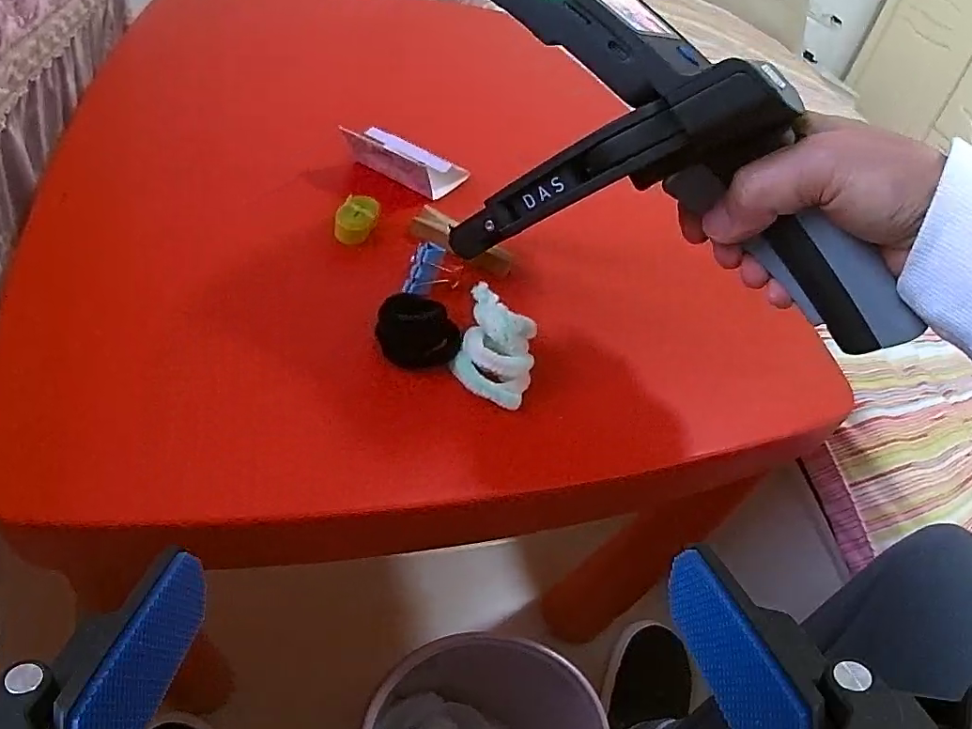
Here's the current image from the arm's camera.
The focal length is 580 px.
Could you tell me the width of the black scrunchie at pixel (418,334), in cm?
It measures about 3.7cm.
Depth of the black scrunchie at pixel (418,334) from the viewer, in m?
Somewhere near 0.248m.
